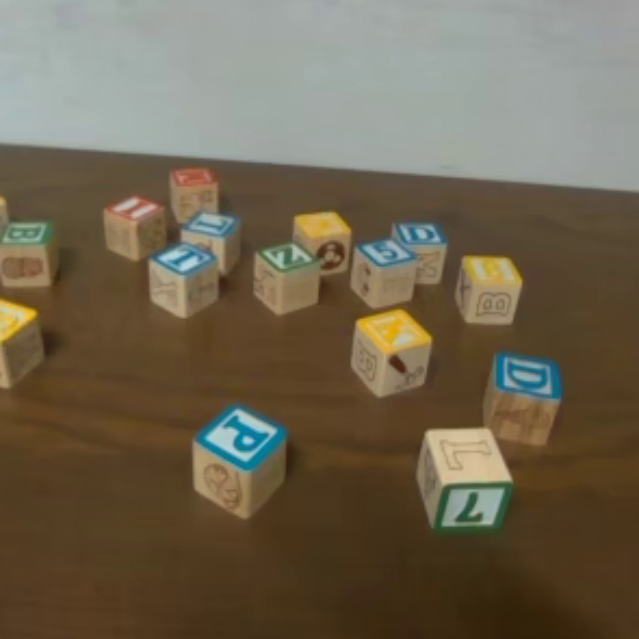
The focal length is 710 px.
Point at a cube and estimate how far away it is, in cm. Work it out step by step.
Location: (243, 440)
Opposite edges: (217, 503), (260, 416)
Size in pixels = √((260 - 217)² + (503 - 416)²) = 97 px
Actual size ≈ 4.1 cm
Distance from the camera = focal length × actual size / size in pixels = 710 × 4.1 / 97 = 30.0 cm
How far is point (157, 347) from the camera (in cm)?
39.1
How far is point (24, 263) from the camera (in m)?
0.42
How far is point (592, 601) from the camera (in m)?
0.27
